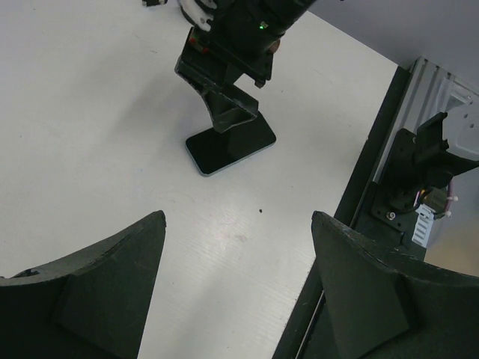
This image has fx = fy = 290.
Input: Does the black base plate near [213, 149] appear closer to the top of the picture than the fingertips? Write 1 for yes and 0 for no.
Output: 1
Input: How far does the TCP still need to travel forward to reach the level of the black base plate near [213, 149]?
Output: approximately 10.2 inches
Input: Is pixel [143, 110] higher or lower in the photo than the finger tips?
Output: higher
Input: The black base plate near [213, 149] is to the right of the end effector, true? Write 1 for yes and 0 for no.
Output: 0
